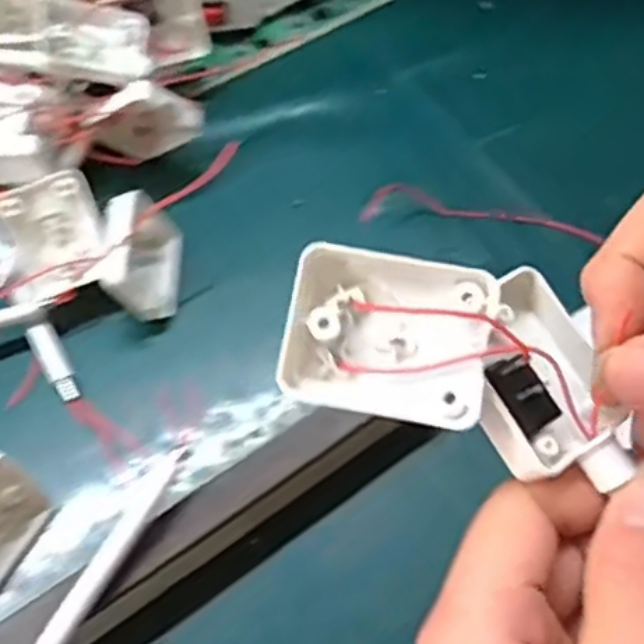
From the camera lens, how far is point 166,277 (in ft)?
1.23

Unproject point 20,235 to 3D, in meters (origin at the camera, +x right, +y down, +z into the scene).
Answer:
(-0.129, -0.037, 0.355)

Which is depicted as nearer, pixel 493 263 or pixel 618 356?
pixel 618 356

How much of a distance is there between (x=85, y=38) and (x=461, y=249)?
0.20m

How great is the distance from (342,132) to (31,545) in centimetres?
24.4

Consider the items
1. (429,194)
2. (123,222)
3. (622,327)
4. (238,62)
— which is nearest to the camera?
(622,327)

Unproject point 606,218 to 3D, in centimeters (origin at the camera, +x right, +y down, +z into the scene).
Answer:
(13.3, -4.9, 40.7)

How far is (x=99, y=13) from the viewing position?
15.44 inches

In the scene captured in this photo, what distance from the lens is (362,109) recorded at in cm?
43.6

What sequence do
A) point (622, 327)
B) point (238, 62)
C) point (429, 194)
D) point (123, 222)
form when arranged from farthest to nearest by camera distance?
1. point (238, 62)
2. point (429, 194)
3. point (123, 222)
4. point (622, 327)

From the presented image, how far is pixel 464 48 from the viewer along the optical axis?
0.46 metres

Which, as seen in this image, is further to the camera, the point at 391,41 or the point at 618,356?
the point at 391,41

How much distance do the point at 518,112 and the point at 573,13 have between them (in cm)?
8.5

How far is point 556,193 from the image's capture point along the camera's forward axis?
41.1cm

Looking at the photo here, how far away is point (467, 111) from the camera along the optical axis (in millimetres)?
433

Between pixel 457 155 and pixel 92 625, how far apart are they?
0.883ft

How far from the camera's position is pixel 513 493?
0.21 metres

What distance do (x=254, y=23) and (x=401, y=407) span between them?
12.67 inches

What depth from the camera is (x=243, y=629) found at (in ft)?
1.00

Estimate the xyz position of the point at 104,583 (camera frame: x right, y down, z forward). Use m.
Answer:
(-0.073, 0.087, 0.280)

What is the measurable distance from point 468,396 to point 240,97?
288 millimetres

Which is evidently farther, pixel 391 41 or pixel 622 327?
pixel 391 41

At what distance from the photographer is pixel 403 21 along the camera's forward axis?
1.576ft
